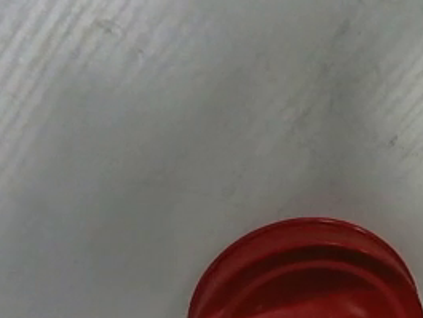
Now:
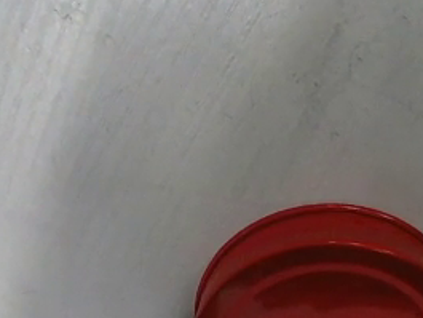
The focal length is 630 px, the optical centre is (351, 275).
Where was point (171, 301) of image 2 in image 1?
[148, 297]
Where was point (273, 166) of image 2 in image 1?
[259, 175]
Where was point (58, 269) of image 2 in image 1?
[49, 252]
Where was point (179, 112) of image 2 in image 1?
[188, 121]
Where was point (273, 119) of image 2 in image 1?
[265, 135]
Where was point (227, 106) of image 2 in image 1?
[229, 120]
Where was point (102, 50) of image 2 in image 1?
[133, 62]
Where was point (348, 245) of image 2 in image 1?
[322, 240]
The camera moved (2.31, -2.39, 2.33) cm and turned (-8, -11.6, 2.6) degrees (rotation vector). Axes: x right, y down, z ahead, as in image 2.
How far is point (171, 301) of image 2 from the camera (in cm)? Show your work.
Same point in image 1: (148, 297)
Lens distortion: small
Without the rotation = (148, 297) rotated by (8, 11.6, -2.6) degrees = (281, 215)
Parallax in x = 281 - 171 = 110 px
Pixels from centre = 281 - 351 = -70 px
Depth = (focal length × move right - pixels from centre × move ahead) / parallax = (630 × 2.31 - (-70) × 2.33) / 110 = (1455.3 - (-163.1)) / 110 = 1618.4 / 110 = 14.7 cm
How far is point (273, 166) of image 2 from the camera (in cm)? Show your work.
Same point in image 1: (259, 175)
Lens distortion: small
Without the rotation = (259, 175) rotated by (8, 11.6, -2.6) degrees = (380, 85)
Parallax in x = 380 - 273 = 107 px
Pixels from centre = 380 - 351 = 29 px
Depth = (focal length × move right - pixels from centre × move ahead) / parallax = (630 × 2.31 - 29 × 2.33) / 107 = (1455.3 - 67.57) / 107 = 1387.73 / 107 = 13.0 cm
